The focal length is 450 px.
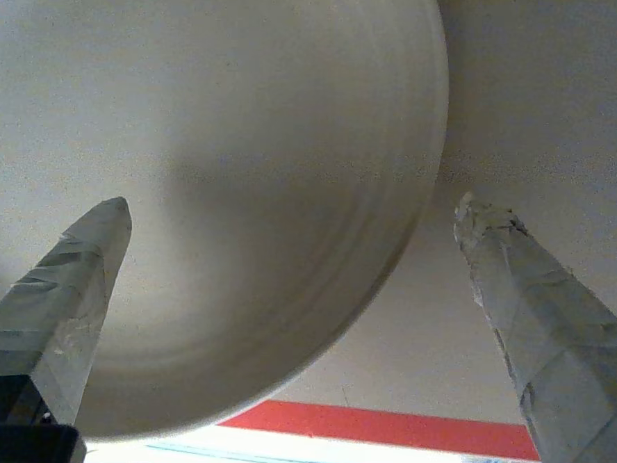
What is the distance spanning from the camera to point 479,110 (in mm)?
150

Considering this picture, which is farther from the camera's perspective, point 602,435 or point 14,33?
point 14,33

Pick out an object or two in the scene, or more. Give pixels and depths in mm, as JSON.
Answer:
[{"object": "dish", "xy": [162, 157], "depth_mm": 154}]

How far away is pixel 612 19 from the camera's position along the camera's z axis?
15.2cm

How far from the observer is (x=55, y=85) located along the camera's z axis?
160 millimetres

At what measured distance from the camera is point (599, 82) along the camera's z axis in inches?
5.86

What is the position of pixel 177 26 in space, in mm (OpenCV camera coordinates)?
(-48, -75, 161)

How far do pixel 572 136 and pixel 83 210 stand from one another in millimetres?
163

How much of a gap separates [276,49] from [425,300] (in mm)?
97

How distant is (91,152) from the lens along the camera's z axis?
0.156 meters

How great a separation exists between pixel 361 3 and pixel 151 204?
96 mm

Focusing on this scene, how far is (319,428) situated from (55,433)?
93mm

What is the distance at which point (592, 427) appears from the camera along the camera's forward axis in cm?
7.4

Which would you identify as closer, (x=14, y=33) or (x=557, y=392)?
(x=557, y=392)

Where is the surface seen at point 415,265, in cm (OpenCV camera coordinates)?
(3.3, 1.1, 14.3)

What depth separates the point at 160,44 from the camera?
6.30 inches

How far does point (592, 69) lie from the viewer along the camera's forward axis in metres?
0.150

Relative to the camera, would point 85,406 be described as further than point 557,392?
Yes
